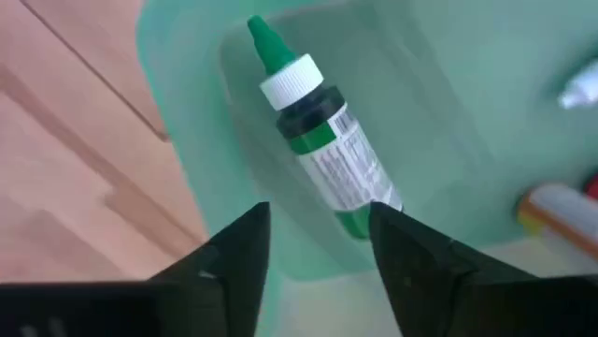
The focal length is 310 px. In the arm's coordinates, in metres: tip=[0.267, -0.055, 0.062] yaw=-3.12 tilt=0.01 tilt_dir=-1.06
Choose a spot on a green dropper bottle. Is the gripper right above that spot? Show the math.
Green dropper bottle: pixel (318, 131)
Where the gripper would land: (315, 155)
Offset right in the picture ≈ -0.002 m
Offset up in the picture ≈ 0.026 m
Picture right, in the arm's axes = (cos(yaw), sin(yaw)) = (cos(-3.12), sin(-3.12)) = (-1.000, -0.022)
Picture up, in the arm's axes = (-sin(yaw), cos(yaw)) = (0.022, -1.000)
Move = offset right × picture right + offset up × picture up = -0.002 × (-1.000, -0.022) + 0.026 × (0.022, -1.000) = (0.003, -0.026) m
New position = tip + move = (0.267, -0.055) + (0.003, -0.026) = (0.270, -0.081) m
Distance to move = √(0.003² + (-0.026)²) = 0.026 m
Lined up (within 0.02 m)? 0.026 ≥ 0.02, so no
